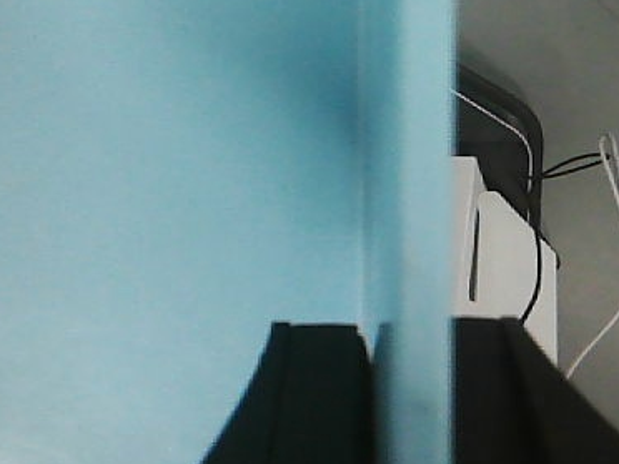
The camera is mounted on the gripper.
Measured from the camera, the point at (172,331) is 0.173 metres away.
The range from the camera to the point at (137,363) is 0.175 metres.
Straight-line distance, the point at (152,168) to the point at (155,177): 0.002 metres.
